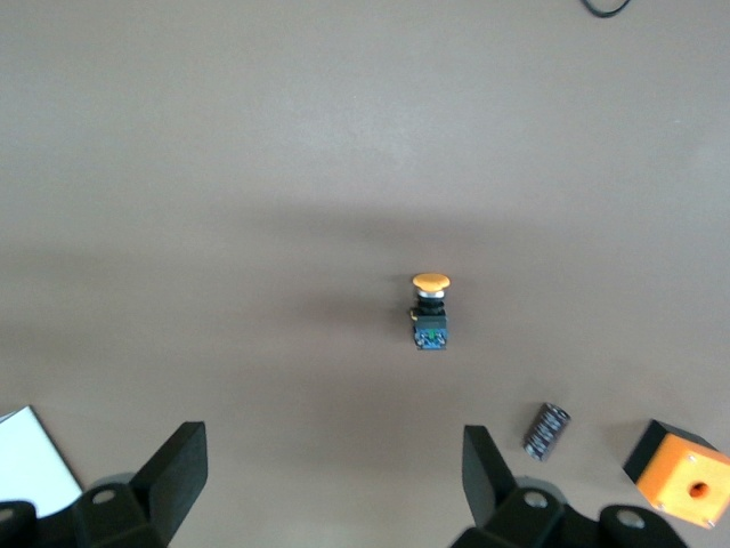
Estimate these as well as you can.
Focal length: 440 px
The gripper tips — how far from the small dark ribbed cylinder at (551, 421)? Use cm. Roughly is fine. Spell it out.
Forty-two centimetres
